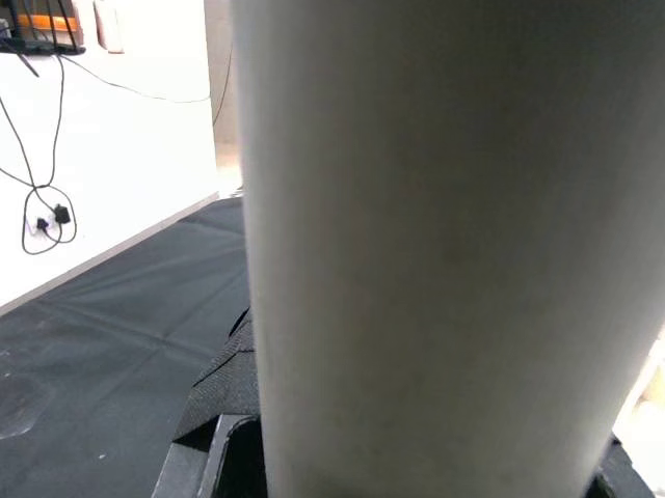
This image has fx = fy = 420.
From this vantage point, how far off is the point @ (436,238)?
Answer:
41 mm
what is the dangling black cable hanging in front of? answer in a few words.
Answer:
the white wall
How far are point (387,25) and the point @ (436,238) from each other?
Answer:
19 mm
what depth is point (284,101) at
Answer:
42 mm
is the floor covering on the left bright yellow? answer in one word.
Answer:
no
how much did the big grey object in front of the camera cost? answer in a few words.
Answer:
can't tell from the photo
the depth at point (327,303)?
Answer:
48 mm
